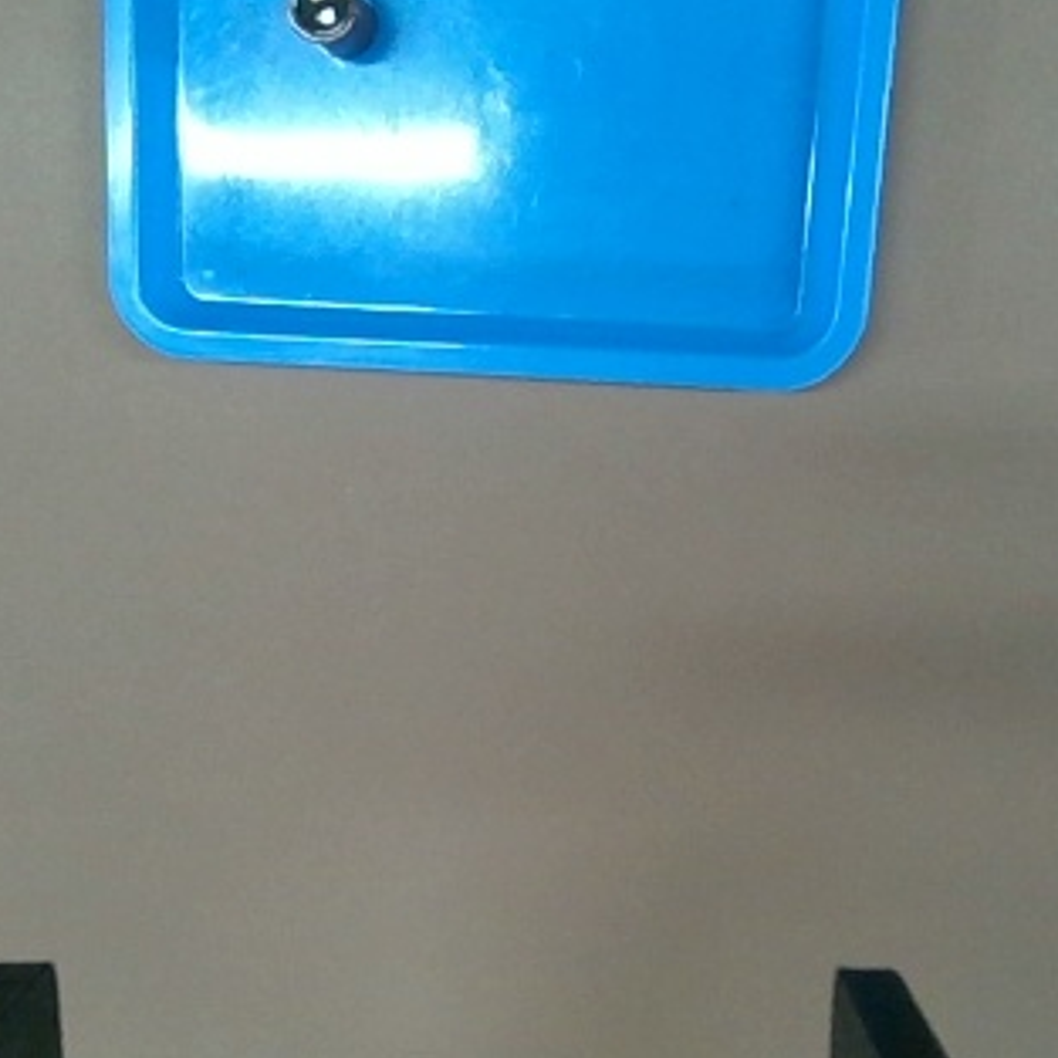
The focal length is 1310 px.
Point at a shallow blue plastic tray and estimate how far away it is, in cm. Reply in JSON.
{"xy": [596, 157], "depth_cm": 58.3}
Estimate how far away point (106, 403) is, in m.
0.617
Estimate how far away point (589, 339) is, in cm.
58.8
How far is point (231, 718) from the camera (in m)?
0.648
